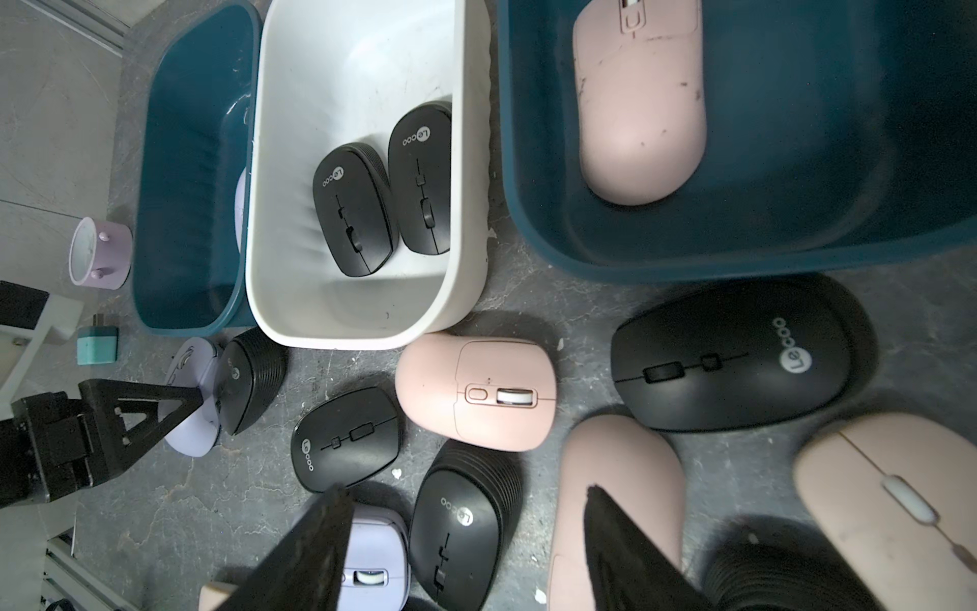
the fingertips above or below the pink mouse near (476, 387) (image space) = below
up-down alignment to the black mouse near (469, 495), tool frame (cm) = down: 8.2
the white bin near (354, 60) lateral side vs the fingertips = left
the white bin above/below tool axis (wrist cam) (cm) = up: 13.1
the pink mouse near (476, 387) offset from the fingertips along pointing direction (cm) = 8.6
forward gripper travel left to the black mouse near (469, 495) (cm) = 6.2
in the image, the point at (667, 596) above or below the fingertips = below
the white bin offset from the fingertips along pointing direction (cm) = 27.1
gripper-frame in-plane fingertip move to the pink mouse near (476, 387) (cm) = right: 0.2 / down: 3.2
